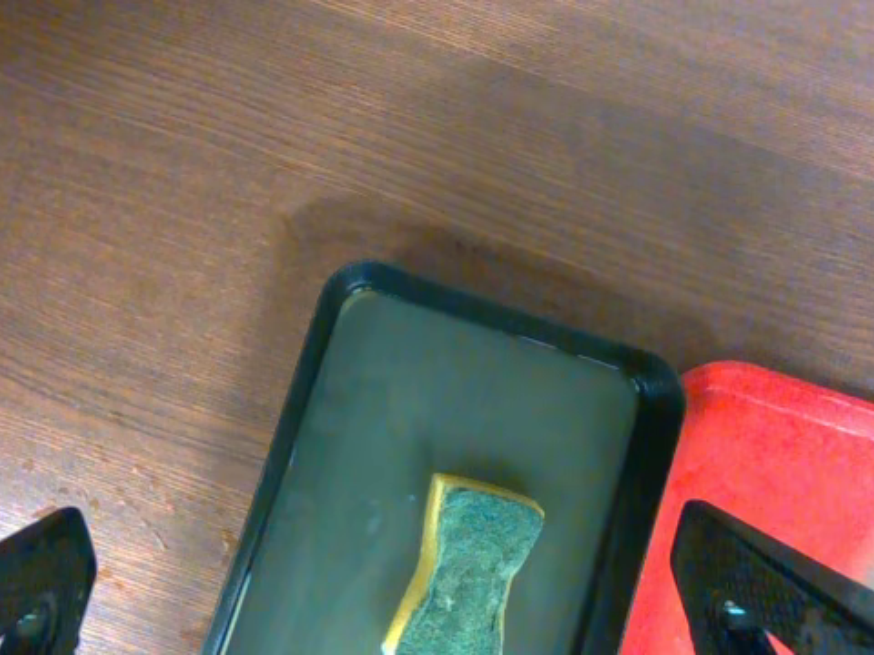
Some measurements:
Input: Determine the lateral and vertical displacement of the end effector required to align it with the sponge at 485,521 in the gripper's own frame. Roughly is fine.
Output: 5 centimeters to the right / 14 centimeters down
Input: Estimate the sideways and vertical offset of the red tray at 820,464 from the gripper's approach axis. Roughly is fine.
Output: 24 centimeters to the right / 14 centimeters down
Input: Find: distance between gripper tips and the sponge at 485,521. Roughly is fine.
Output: About 21 centimeters
